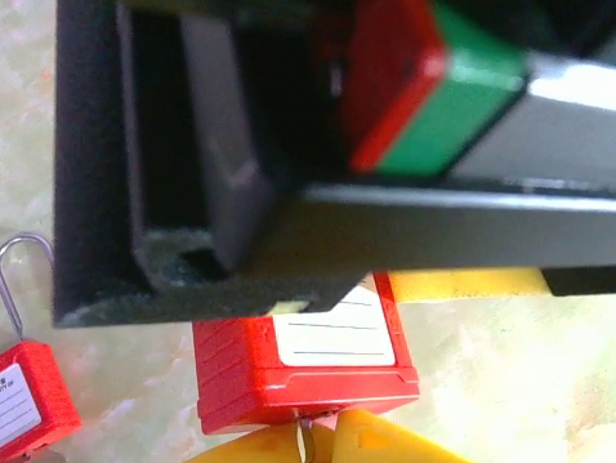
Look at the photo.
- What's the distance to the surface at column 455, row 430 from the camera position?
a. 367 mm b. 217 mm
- b
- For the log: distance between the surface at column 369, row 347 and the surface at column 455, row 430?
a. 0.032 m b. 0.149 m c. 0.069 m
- b
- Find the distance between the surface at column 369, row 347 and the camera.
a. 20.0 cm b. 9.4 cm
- b
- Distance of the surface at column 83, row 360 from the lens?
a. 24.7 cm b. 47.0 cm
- a
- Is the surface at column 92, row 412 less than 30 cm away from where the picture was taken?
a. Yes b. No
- a
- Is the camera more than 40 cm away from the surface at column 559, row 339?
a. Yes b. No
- b
